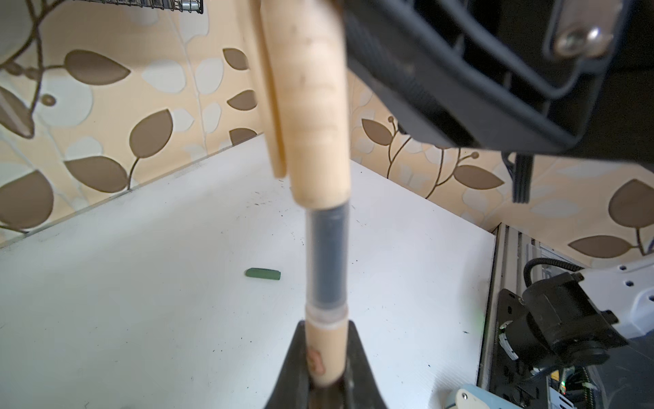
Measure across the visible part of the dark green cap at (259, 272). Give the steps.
Physical size ≈ 6.1 cm
Opposite edges: (245, 271), (280, 275)
Apparent size = √((280 − 245)² + (275 − 271)²) = 35 px
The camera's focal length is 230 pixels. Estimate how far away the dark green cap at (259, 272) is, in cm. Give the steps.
Depth = focal length × physical size / apparent size = 230 × 6.1 / 35 = 40.1 cm
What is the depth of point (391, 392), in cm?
31.0
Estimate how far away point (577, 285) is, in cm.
28.7
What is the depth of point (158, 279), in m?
0.370
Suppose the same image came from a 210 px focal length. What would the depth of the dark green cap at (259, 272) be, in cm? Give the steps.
Depth = focal length × physical size / apparent size = 210 × 6.1 / 35 = 36.6 cm
